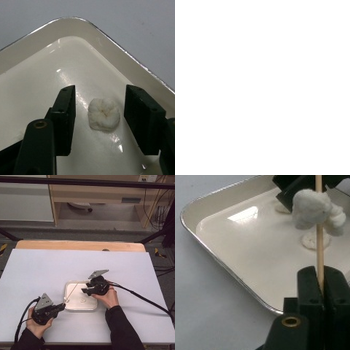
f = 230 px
### closer to camera: point [349, 215] or point [304, 242]? Reply in plain English.
Point [304, 242], by the look of it.

### the camera and point [217, 244] more than 10 inches apart? Write 1 for yes and 0 for no.
0

### Point [317, 299] is how far from the camera? Round it. Reply in plain English.
Around 3 inches.

### Range to point [232, 234]? Round it. Reply in plain English.
Somewhere near 8 inches.

